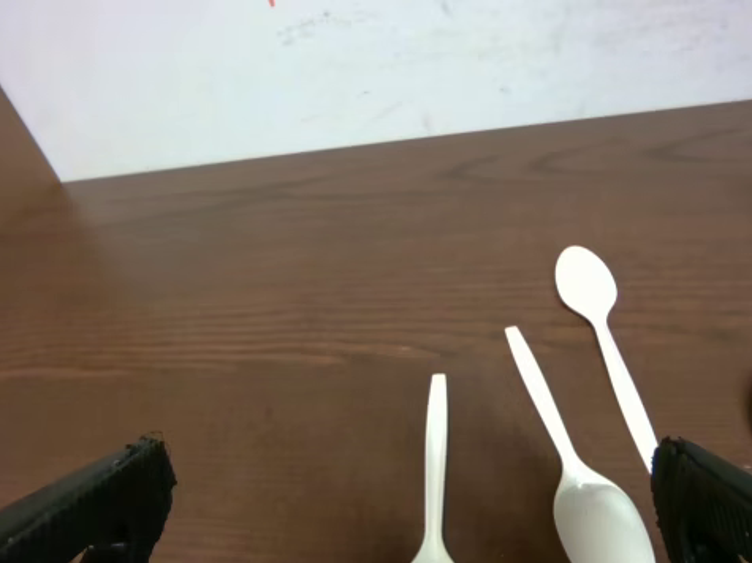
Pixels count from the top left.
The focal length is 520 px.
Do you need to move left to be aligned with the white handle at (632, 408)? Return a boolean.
False

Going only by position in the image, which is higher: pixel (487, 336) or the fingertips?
Pixel (487, 336)

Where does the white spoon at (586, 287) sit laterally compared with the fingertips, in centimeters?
12.2 centimeters right

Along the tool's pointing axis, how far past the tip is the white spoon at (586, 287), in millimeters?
241 millimeters

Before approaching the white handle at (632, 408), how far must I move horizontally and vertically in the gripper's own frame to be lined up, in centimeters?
12.2 centimeters right and 10.8 centimeters down

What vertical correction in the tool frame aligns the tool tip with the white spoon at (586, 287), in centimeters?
8.2 centimeters down

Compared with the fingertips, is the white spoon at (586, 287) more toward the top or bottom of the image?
Top

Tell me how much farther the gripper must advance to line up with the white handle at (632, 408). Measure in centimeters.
14.7 centimeters

